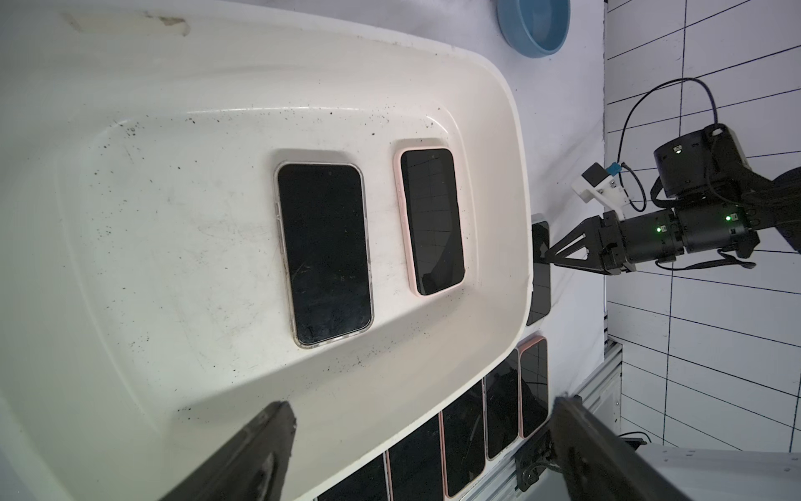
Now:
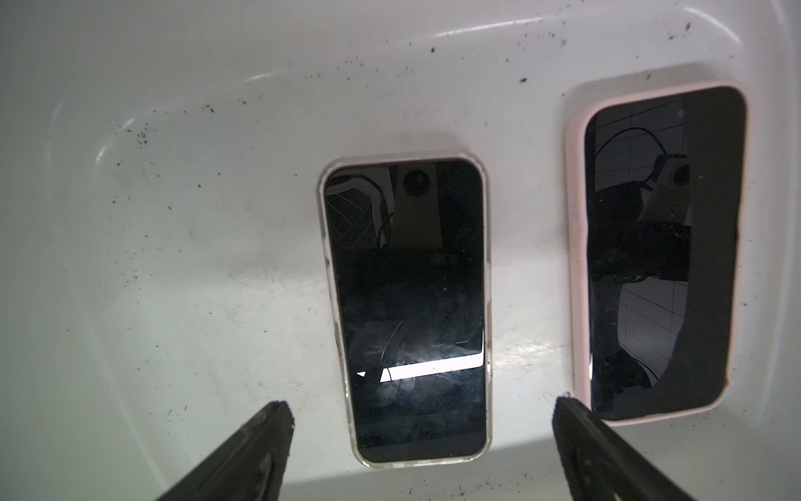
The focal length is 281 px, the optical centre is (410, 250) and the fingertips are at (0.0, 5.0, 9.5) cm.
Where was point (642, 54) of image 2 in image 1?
[417, 131]
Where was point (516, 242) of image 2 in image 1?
[376, 210]
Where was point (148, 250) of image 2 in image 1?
[126, 211]
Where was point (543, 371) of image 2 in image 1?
[394, 278]
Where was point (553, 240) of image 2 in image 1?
[392, 209]
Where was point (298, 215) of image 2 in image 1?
[253, 192]
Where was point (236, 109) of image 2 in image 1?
[212, 123]
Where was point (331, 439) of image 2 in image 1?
[273, 342]
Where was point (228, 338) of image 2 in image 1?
[194, 276]
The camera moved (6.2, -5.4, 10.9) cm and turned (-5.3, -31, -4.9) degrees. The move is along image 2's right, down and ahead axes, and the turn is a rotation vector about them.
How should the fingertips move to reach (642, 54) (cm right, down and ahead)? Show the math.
In image 1: (417, 131)
Lens distortion: small, but non-square pixels can throw off triangulation
Estimated depth ≈ 11.6 cm
Right of the camera ≈ 9.6 cm
Down from the camera ≈ -7.6 cm
From the fingertips = (right, down, depth) - fingertips = (9.6, -7.6, 11.6) - (0.0, 5.0, 9.5) = (9.6, -12.6, 2.1) cm
Between the fingers? no
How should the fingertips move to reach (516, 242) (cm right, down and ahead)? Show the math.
In image 1: (376, 210)
Lens distortion: small
With the camera's turn undone = (376, 210) rotated by (5.3, 31, 4.9) degrees = (542, 181)
Shift in y = 181 - 242 = -61 px
Pixels from centre = 181 - 250 = -69 px
Depth = (focal length · move down - pixels from centre · move ahead) / shift = (281 · (-5.4) - (-69) · 10.9) / (-61) = (-1517.4 - (-752.1)) / (-61) = -765.3 / (-61) = 12.5 cm
Right of the camera = (x - centre x) · depth / focal length = (516 - 410) · 12.5 / 281 = 4.7 cm
Down from the camera = (y - centre y) · depth / focal length = (242 - 250) · 12.5 / 281 = -0.4 cm
From the fingertips = (right, down, depth) - fingertips = (4.7, -0.4, 12.5) - (0.0, 5.0, 9.5) = (4.7, -5.4, 3.0) cm
Between the fingers? no
